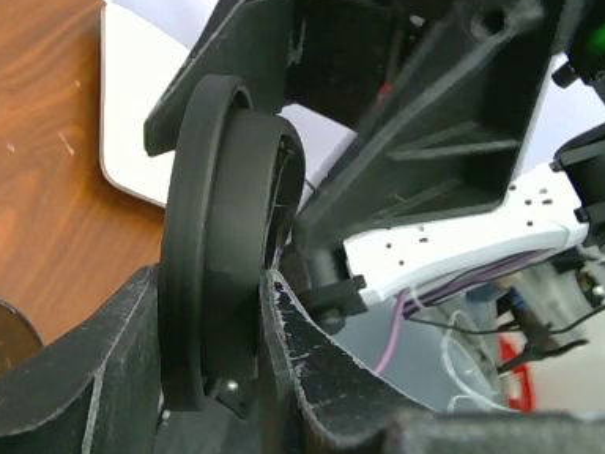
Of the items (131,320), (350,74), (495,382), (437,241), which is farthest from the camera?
(495,382)

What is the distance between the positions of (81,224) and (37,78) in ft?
0.512

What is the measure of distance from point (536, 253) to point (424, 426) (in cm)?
81.2

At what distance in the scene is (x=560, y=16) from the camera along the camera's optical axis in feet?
0.572

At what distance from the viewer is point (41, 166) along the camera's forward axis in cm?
52.4

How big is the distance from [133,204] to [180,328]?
1.602 ft

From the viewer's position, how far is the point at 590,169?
0.528 meters

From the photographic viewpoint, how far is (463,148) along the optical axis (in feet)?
0.627

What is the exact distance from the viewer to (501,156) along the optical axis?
0.662ft

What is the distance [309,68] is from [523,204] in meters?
0.340

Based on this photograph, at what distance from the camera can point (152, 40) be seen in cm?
68.7

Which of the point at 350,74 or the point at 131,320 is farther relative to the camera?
the point at 350,74

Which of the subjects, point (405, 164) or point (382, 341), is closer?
point (405, 164)

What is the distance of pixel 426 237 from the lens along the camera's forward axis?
0.544 metres

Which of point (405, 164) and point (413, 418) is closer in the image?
point (413, 418)

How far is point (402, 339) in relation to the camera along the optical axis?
900 mm

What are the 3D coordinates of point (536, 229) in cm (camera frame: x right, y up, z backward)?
(19.1, -0.1, -52.7)

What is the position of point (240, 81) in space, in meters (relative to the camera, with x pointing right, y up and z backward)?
(-0.015, 0.035, -0.145)

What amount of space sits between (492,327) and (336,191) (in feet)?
3.504

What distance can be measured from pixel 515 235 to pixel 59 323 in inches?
14.88

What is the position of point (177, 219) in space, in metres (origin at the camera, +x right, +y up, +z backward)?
(-0.026, 0.002, -0.127)

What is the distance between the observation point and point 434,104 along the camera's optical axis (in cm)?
17.4

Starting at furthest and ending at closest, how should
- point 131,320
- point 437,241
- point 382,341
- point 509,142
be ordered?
point 382,341
point 437,241
point 509,142
point 131,320
